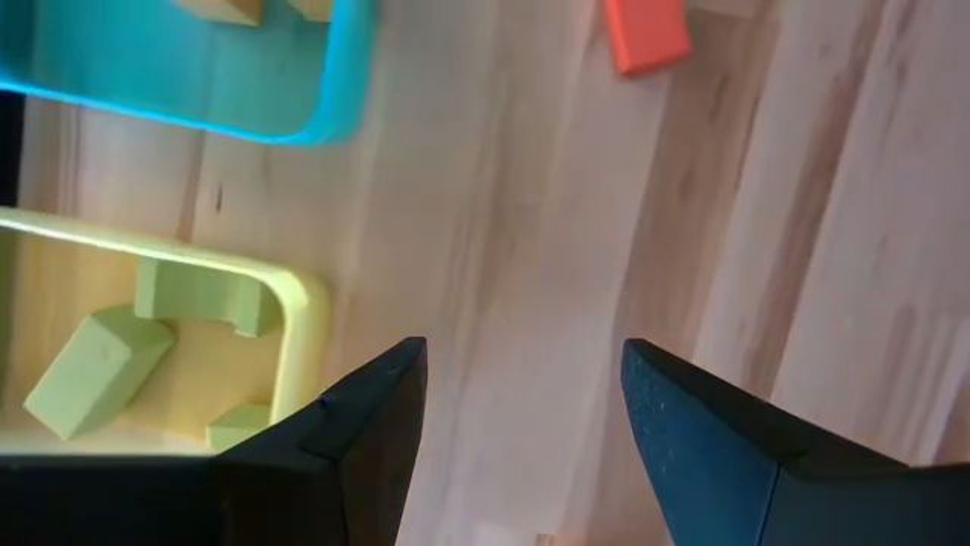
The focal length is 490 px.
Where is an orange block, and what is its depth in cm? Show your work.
Position in the image: (647, 25)
Opposite edges: (610, 38), (685, 26)
Span in pixels = sqrt((685 - 610)^2 + (38 - 26)^2) = 76 px
True span ≈ 3.2 cm
Distance = focal length * true span / span in pixels = 490 * 3.2 / 76 = 20.6 cm
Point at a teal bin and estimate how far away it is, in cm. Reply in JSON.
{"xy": [264, 84], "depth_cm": 24.2}
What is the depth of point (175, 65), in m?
0.243
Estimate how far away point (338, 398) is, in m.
0.075
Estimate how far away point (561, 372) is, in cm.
24.6
